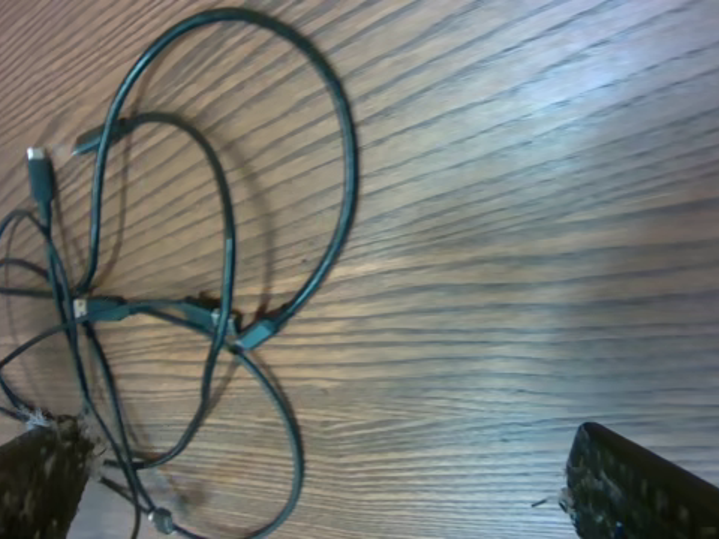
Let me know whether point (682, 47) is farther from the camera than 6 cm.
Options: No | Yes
Yes
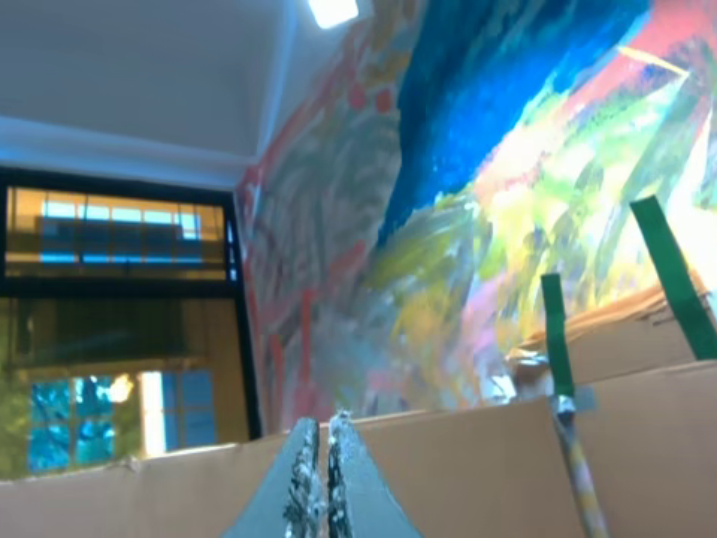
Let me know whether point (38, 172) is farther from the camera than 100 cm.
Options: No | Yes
Yes
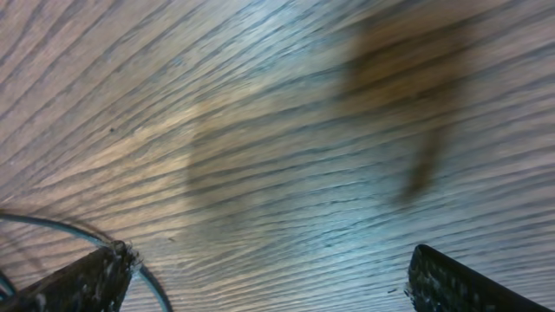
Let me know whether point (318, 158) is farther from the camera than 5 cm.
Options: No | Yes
Yes
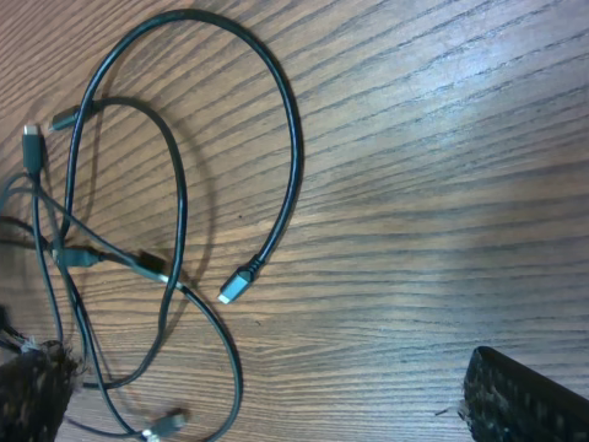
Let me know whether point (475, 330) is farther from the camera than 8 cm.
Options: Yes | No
Yes
